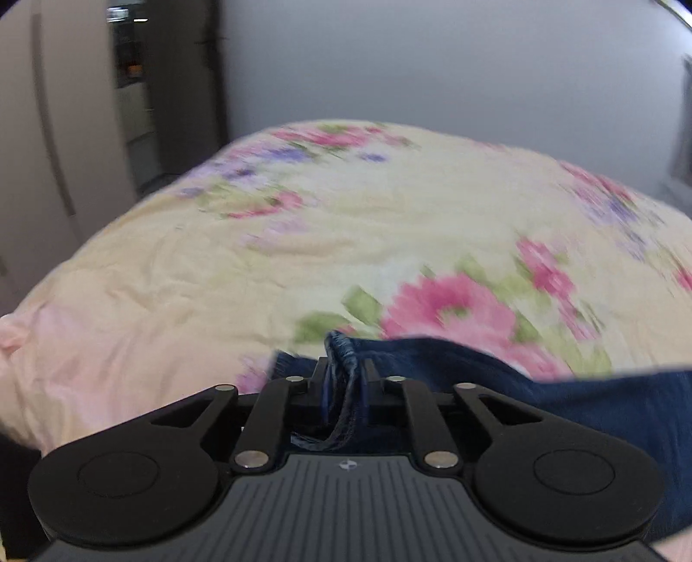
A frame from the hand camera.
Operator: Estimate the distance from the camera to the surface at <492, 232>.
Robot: 43.3 cm.
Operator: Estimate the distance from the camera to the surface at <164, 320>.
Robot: 28.2 cm.
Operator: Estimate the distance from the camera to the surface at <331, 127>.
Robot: 89.0 cm.
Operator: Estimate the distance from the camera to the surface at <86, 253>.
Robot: 36.7 cm.
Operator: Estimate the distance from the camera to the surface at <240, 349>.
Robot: 27.0 cm.
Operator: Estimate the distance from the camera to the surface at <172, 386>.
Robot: 23.0 cm.
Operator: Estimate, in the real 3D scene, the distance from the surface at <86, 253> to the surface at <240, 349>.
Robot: 33.2 cm.
